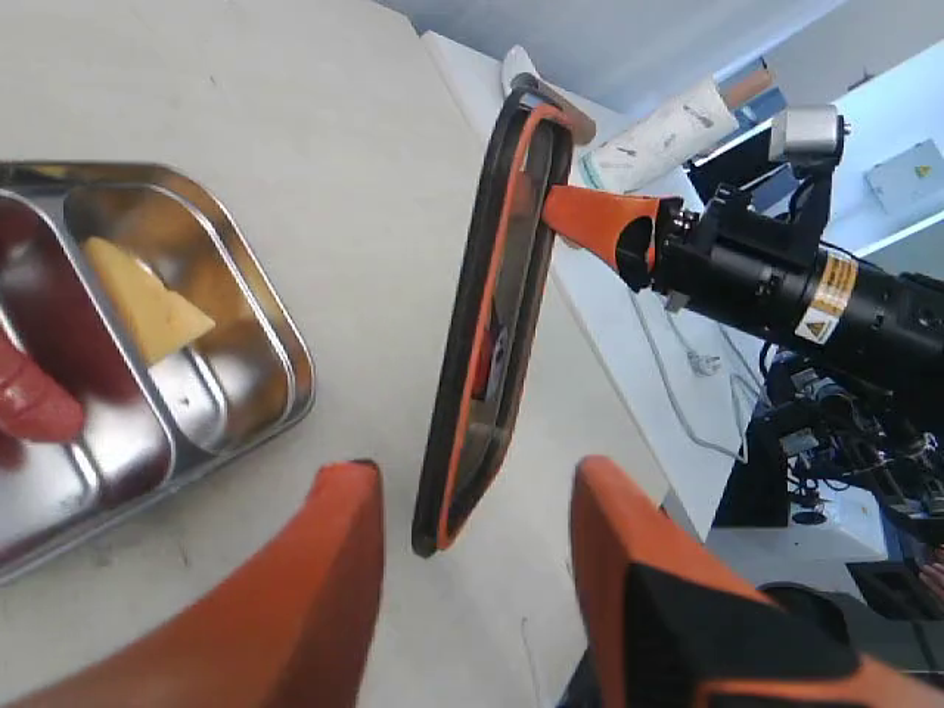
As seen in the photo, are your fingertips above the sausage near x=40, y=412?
No.
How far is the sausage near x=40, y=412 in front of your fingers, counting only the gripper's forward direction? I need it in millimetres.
Approx. 167 millimetres.
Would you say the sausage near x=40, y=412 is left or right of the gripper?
Going by the photo, left.
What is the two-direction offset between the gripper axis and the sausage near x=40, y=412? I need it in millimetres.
You'd move 177 millimetres left and 69 millimetres down.
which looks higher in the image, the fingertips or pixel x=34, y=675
The fingertips are higher in the image.
